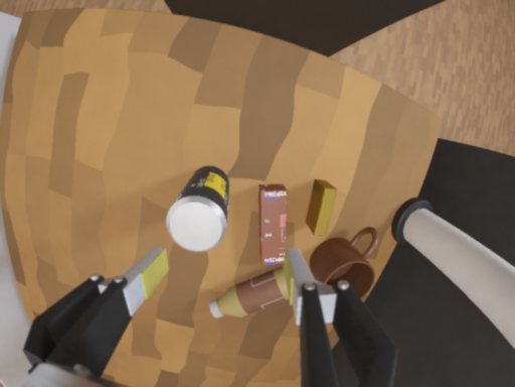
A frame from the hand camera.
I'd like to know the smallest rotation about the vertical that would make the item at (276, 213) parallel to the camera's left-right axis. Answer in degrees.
89 degrees

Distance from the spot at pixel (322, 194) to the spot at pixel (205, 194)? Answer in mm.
158mm

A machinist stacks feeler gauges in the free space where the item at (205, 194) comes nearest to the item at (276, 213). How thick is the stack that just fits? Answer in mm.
39mm

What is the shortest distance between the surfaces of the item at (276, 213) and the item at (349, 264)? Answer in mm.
49mm

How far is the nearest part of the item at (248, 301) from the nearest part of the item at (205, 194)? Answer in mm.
126mm

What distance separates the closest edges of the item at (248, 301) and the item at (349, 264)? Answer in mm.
37mm

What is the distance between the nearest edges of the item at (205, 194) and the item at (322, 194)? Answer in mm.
115mm

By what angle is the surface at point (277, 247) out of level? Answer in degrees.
0 degrees

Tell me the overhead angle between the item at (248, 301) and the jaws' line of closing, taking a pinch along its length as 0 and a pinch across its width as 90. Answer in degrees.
23 degrees

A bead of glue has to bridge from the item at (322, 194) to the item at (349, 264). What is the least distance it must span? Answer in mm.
37mm

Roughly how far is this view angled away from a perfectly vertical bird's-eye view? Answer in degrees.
19 degrees

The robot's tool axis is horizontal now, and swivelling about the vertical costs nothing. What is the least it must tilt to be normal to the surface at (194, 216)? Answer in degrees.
90 degrees

